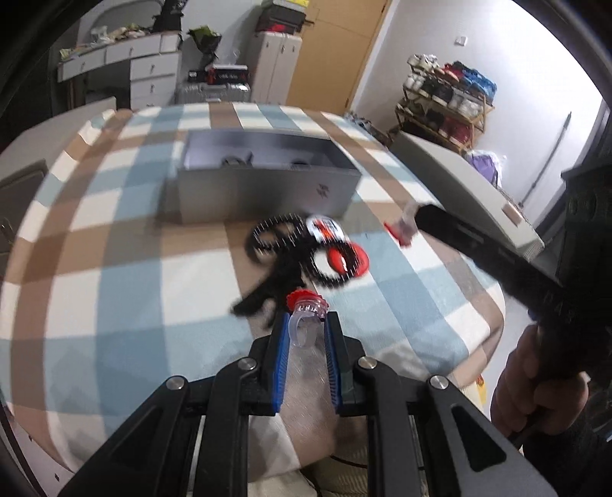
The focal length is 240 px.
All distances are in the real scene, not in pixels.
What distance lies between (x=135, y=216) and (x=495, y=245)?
29.9 cm

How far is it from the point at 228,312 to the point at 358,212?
206 mm

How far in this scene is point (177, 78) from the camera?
3.387 ft

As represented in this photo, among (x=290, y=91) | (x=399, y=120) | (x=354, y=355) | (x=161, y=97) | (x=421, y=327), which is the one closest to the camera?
(x=354, y=355)

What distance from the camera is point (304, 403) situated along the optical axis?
0.459 feet

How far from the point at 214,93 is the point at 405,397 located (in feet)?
5.11

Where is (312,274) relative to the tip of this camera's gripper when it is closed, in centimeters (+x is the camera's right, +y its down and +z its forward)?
(0.5, -2.3, 7.5)

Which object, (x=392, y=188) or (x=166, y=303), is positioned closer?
(x=166, y=303)

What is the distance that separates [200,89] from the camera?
1.00 metres

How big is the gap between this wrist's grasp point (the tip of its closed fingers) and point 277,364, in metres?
0.05

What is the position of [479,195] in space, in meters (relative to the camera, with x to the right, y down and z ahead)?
(0.383, -0.146, 0.406)

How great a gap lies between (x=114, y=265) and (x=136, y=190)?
0.378ft

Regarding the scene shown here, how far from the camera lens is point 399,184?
397 mm

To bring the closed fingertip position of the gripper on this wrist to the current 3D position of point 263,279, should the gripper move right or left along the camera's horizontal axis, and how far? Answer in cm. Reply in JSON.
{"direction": "left", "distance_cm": 3.4}

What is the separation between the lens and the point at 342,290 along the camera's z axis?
0.689ft

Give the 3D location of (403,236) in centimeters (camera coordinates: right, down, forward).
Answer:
(6.0, -1.6, 13.7)

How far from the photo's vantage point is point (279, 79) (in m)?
1.29

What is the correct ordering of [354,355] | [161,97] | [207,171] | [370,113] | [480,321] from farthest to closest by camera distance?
[370,113] → [161,97] → [480,321] → [207,171] → [354,355]

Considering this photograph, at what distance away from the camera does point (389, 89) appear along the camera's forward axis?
5.602 ft

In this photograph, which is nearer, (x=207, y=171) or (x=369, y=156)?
(x=207, y=171)

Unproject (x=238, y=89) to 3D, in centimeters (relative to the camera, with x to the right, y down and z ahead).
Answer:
(-41.3, -104.0, 109.9)

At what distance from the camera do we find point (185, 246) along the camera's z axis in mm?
195

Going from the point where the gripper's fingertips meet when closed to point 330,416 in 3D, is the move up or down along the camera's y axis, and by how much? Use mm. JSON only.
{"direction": "down", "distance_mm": 72}

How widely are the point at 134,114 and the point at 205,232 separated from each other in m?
0.47

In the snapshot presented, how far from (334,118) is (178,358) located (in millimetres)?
677

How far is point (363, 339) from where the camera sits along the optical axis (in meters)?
0.18

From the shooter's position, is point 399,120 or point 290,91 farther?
point 290,91
